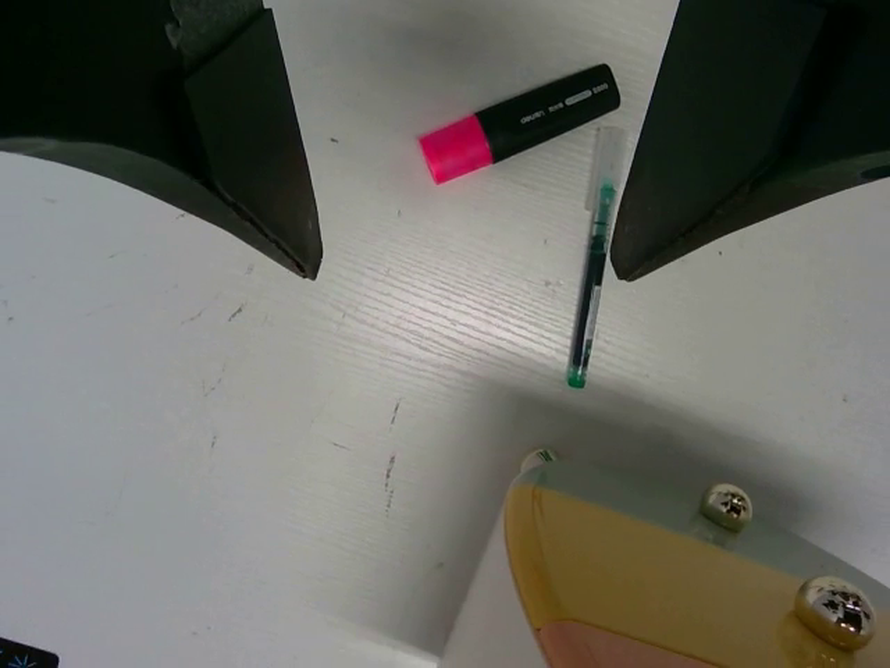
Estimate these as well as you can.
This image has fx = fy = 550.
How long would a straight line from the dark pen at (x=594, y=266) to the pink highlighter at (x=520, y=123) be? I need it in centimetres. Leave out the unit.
8.6

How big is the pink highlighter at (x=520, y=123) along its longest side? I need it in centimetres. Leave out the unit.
10.6

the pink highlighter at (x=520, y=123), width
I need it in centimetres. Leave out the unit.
2.7

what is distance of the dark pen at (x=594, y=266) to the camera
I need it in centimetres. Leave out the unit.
29.8

